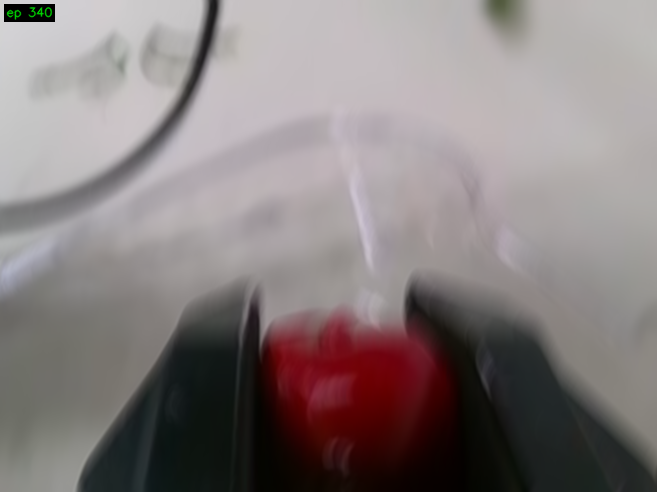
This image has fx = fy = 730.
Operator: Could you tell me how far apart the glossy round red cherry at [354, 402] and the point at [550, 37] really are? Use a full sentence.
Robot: Measured in 3D, the distance from the glossy round red cherry at [354, 402] to the point at [550, 37] is 324 mm.
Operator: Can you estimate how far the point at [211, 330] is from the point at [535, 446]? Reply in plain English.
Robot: Straight-line distance, the point at [535, 446] to the point at [211, 330]: 36 mm.
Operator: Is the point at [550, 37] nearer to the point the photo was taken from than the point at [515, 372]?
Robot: nope
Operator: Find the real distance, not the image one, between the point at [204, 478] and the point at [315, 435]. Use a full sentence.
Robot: The actual distance between the point at [204, 478] and the point at [315, 435] is close to 13 mm.
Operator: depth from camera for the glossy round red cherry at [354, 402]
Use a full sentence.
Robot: In camera coordinates, the glossy round red cherry at [354, 402] has a depth of 70 mm.
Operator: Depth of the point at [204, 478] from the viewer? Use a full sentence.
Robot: The distance between the lens and the point at [204, 478] is 60 mm.
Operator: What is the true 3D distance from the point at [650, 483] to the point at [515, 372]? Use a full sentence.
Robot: The real-world distance between the point at [650, 483] and the point at [515, 372] is approximately 15 mm.
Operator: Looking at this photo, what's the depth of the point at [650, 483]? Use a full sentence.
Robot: The point at [650, 483] appears at a camera distance of 63 mm.
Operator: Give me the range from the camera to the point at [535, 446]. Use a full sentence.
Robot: From the lens, the point at [535, 446] is about 63 mm away.
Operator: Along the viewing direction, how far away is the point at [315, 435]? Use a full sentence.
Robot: The distance from the camera to the point at [315, 435] is 69 mm.
